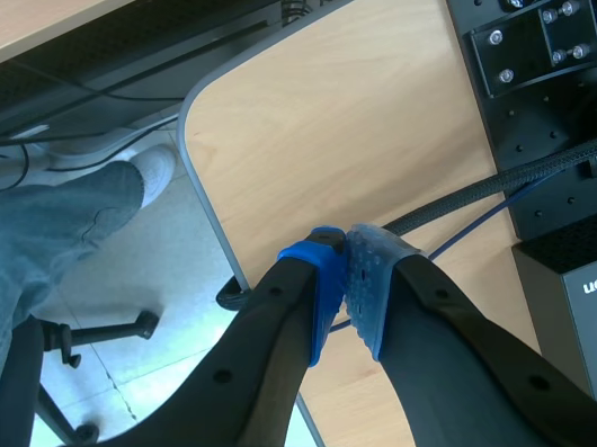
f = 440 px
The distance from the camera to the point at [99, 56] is 20.0 in.
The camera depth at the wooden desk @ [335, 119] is 14.4 in.
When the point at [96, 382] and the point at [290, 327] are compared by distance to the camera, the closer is the point at [290, 327].
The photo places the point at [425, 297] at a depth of 3.5 in.
